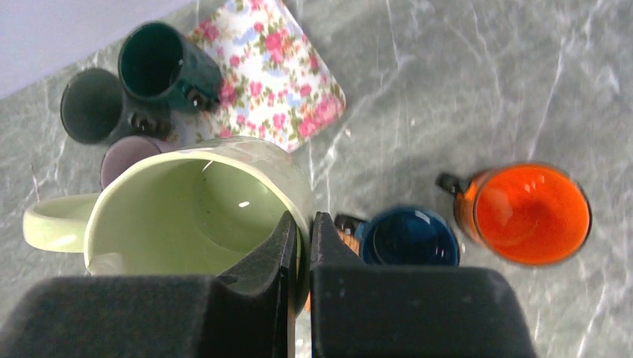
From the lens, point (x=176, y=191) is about 17.3cm away.
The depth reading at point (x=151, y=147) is 35.5cm.
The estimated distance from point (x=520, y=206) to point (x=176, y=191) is 33.8cm.
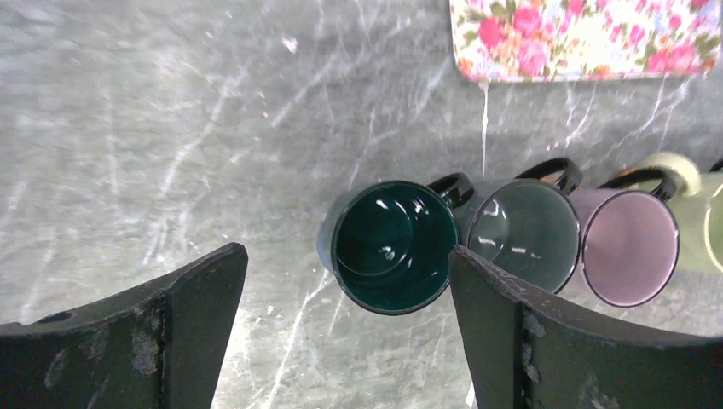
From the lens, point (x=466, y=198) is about 26.3cm away.
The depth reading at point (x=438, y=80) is 33.2cm.
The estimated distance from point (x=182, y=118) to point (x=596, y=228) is 37.9cm.
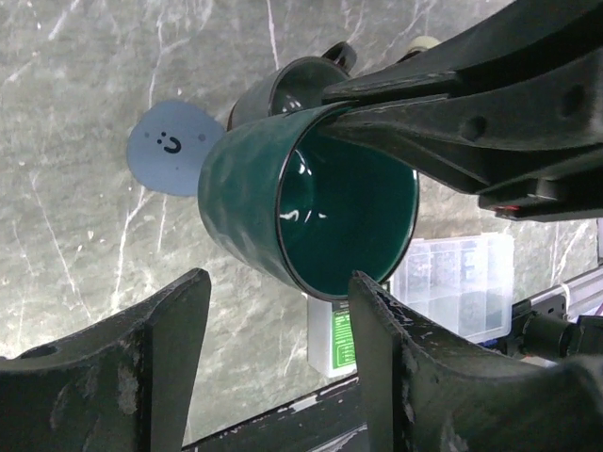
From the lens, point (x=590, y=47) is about 11.1cm away.
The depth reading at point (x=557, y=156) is 12.3cm.
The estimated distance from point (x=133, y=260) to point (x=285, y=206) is 18.0cm.
